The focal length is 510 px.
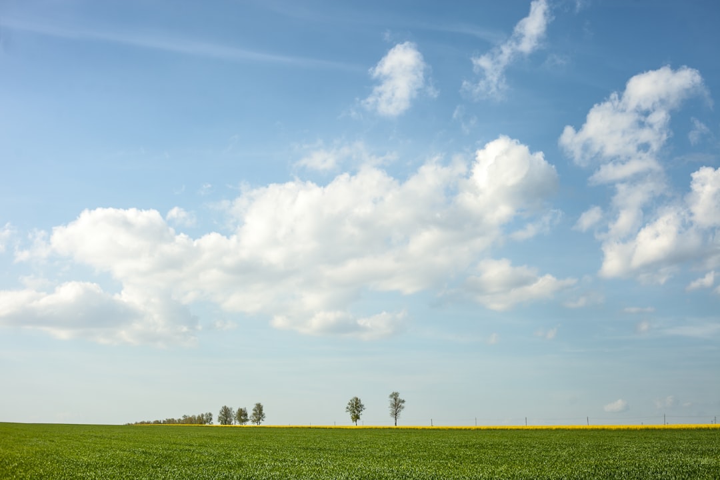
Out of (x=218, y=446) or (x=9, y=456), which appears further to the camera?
(x=218, y=446)

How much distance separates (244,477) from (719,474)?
22.0 metres

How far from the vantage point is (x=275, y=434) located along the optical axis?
74.4 meters

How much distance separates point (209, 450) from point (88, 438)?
25245 mm

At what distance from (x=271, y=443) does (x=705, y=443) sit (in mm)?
38875

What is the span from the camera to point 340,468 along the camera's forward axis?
2750cm

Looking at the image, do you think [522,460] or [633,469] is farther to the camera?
[522,460]

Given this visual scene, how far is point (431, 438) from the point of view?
59062 millimetres

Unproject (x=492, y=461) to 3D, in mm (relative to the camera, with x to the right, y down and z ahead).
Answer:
(8002, 13403, 30750)

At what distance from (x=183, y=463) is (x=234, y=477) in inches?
319

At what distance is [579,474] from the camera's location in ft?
78.4

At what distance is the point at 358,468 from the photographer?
2750 cm

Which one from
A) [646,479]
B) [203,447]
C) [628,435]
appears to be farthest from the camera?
[628,435]

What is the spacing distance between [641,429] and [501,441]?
137 ft

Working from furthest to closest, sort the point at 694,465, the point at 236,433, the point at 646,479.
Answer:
the point at 236,433 > the point at 694,465 > the point at 646,479

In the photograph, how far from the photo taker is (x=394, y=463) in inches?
1190

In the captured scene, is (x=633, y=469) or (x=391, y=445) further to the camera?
(x=391, y=445)

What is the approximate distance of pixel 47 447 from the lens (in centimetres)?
4031

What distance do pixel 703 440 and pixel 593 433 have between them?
22.8 m

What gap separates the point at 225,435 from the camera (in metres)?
70.8

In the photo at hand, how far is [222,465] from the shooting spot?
28906 mm

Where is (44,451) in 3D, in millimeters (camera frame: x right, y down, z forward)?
(-22637, 15179, 36469)

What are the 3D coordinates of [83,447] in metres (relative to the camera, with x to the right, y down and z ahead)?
(-22.79, 17.03, 41.84)
